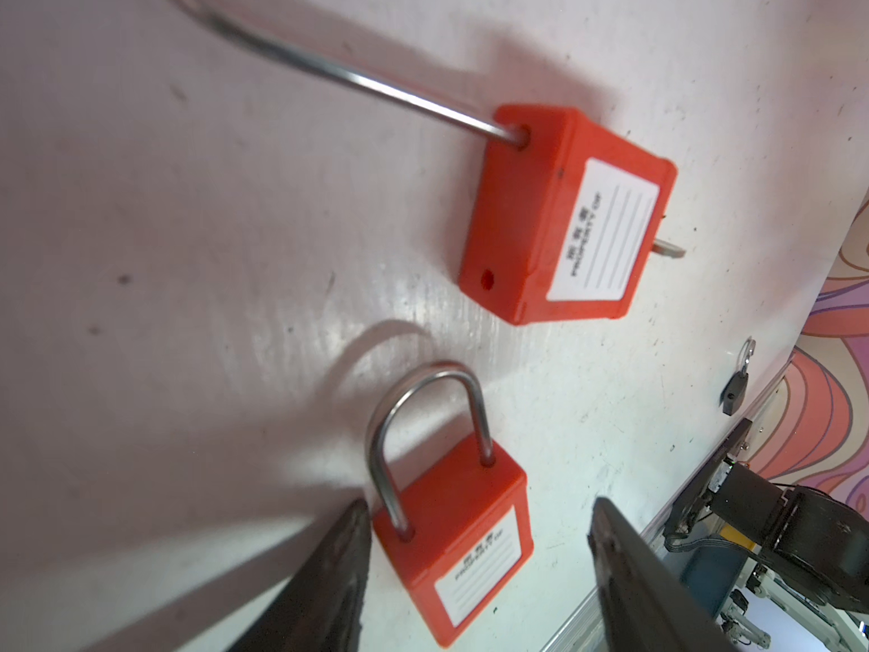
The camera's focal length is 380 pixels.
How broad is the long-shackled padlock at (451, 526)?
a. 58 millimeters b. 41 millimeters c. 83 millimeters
b
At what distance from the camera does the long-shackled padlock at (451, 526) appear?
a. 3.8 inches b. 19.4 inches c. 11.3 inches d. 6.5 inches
a
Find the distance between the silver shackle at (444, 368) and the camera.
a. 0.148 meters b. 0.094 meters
b
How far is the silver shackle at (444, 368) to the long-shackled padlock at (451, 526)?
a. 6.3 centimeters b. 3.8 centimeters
b
